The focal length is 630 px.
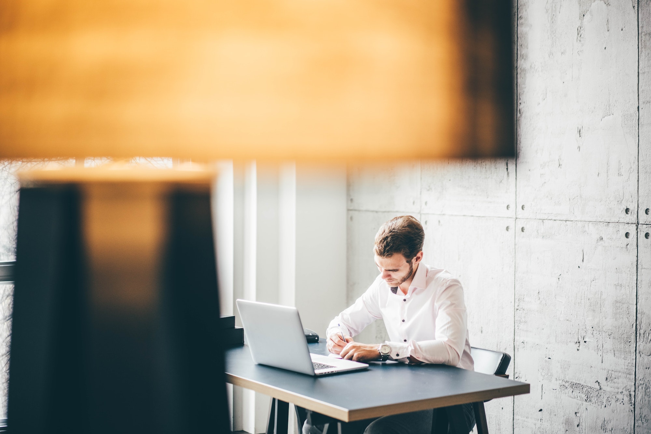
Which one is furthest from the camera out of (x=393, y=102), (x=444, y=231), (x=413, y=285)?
(x=444, y=231)

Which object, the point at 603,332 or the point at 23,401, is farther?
the point at 603,332

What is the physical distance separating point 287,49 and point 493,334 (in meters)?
4.12

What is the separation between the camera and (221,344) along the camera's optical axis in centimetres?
34

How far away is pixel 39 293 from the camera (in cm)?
34

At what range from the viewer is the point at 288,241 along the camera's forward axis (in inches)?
204

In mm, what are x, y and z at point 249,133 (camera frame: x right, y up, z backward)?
(-33, 37, -277)

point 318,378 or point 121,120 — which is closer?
point 121,120

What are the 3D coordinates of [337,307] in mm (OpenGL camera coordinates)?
(101, -768, -5387)

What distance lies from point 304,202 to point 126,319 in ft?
0.38

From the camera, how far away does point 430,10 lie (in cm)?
34

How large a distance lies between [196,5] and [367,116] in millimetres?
96

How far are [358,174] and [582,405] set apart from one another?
12.2ft

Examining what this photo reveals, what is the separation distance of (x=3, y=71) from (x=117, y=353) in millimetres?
157

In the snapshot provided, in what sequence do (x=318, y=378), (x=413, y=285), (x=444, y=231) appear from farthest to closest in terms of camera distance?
(x=444, y=231), (x=413, y=285), (x=318, y=378)

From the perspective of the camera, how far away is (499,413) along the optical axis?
4.11 metres

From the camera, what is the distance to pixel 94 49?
253 mm

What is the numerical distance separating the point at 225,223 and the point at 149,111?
15.5 ft

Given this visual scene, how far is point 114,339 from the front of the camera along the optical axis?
341 mm

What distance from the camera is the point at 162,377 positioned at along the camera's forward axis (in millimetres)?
349

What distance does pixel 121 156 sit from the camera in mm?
259

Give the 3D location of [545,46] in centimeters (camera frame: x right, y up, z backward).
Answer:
(129, 100, -372)

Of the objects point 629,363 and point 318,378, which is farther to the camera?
point 629,363
